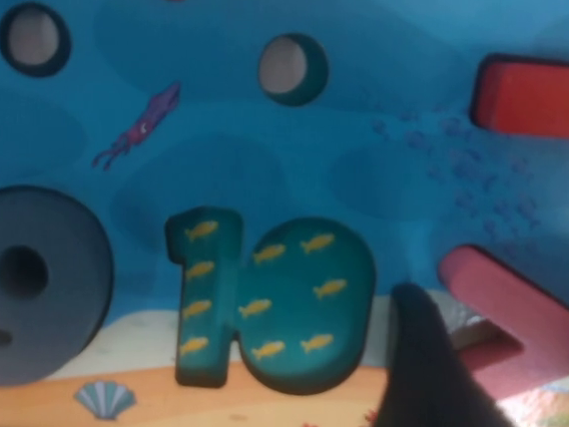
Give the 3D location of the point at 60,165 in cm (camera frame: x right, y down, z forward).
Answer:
(-4.1, -0.9, 11.3)

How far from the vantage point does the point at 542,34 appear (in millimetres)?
106

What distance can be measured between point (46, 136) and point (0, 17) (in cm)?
2.1

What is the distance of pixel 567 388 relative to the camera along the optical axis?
0.128 meters

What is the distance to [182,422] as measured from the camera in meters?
0.128

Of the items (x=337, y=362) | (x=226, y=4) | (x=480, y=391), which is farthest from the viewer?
(x=337, y=362)

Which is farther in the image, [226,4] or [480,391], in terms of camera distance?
[226,4]

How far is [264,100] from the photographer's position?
0.109m

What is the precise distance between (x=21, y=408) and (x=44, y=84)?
0.220 ft

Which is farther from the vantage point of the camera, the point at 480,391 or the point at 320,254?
the point at 320,254

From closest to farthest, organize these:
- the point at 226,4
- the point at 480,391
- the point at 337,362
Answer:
the point at 480,391
the point at 226,4
the point at 337,362

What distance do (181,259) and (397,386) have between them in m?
0.054

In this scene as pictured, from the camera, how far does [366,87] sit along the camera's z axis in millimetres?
109

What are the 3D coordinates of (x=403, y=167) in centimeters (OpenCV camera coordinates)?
(2.2, -0.9, 11.3)

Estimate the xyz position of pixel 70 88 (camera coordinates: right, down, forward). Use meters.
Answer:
(-0.038, -0.022, 0.109)

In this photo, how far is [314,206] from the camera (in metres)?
0.116

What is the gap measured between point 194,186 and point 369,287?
4.0cm

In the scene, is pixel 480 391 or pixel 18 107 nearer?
pixel 480 391

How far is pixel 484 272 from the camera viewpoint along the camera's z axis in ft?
0.383

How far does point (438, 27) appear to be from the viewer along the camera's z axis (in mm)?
105

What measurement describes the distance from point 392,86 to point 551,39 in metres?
0.028

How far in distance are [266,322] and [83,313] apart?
1.39 inches

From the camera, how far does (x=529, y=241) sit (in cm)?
11.8
